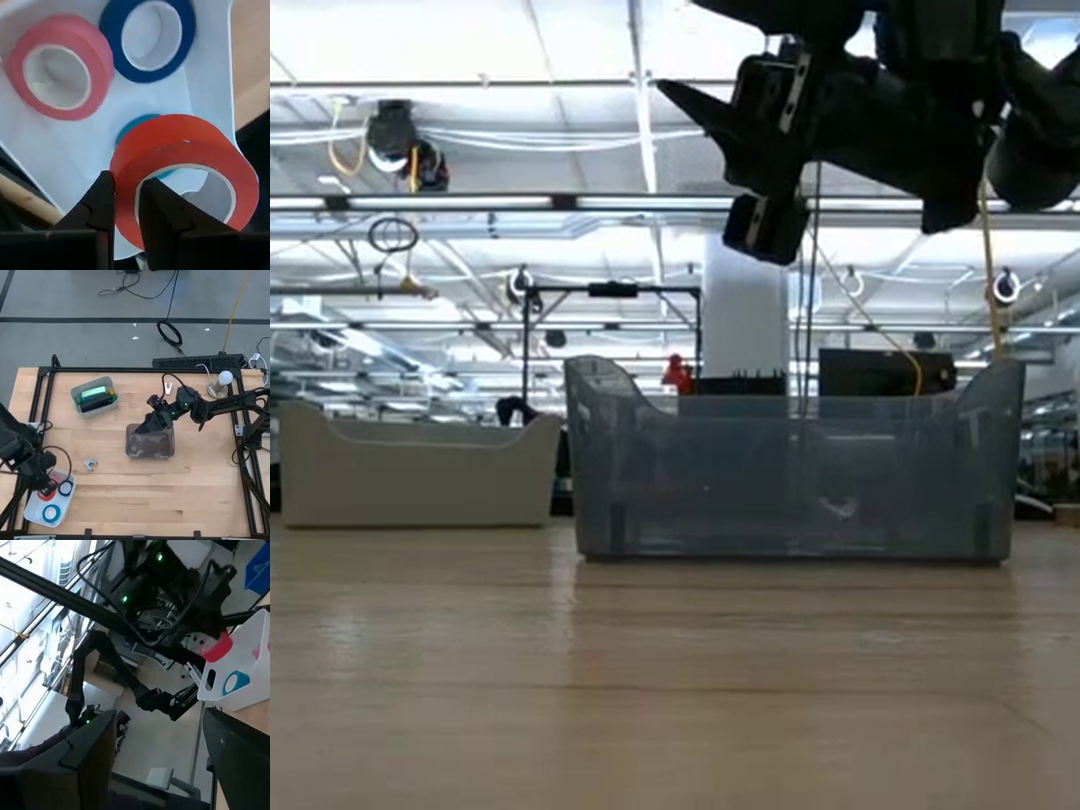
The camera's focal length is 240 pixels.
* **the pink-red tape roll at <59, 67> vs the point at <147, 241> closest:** The point at <147, 241>
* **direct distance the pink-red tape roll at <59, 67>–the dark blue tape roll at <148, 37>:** 7.2 cm
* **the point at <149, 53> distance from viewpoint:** 19.6 cm
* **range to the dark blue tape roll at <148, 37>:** 18.9 cm
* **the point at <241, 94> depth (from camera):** 26.0 cm
